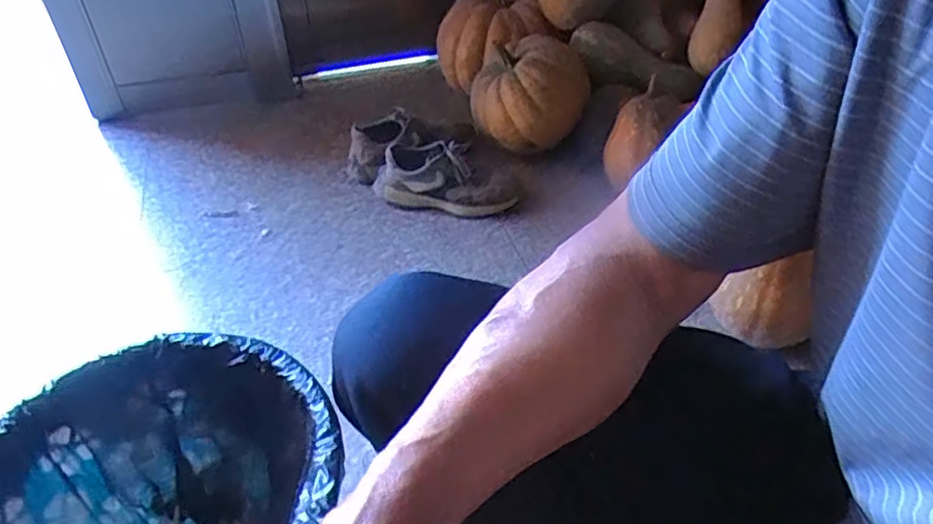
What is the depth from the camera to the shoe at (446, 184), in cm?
115.3
